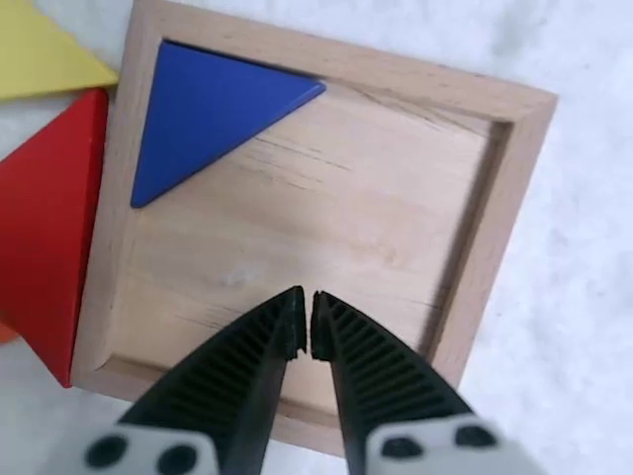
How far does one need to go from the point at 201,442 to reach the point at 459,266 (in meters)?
0.093

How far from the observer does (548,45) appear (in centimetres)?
12.8

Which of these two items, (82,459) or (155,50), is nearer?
(82,459)

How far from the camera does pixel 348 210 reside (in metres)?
0.137

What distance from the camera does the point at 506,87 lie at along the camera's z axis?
0.418ft

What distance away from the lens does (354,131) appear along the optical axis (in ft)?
0.436

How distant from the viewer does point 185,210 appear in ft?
0.453

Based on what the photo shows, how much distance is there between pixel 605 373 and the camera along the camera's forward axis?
0.145m

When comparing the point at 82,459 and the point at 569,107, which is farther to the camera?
the point at 569,107

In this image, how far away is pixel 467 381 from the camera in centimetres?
14.6

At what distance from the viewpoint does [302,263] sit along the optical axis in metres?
0.140

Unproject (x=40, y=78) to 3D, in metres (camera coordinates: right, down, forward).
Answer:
(-0.083, -0.047, 0.130)

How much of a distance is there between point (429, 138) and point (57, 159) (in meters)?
0.111

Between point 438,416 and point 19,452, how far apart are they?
0.153 meters

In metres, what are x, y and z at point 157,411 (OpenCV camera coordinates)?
(-0.031, 0.032, 0.084)

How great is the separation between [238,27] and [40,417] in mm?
144

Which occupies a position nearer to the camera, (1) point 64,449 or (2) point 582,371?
(1) point 64,449
